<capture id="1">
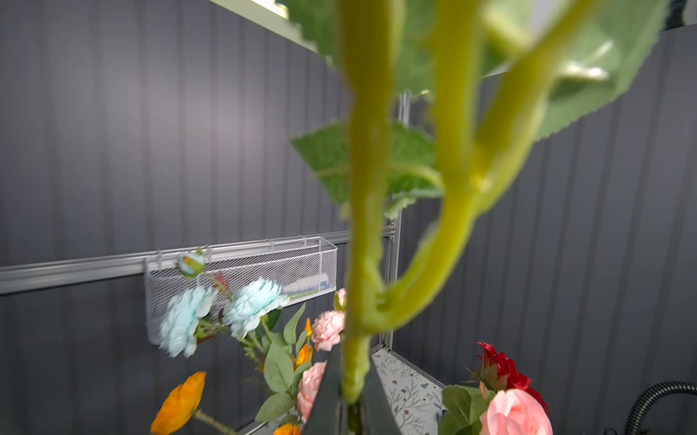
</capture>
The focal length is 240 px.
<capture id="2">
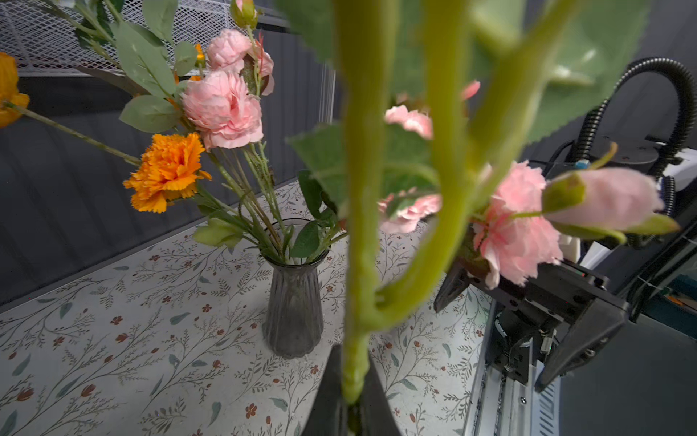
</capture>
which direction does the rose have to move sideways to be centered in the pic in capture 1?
left
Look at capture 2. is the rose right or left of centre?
left
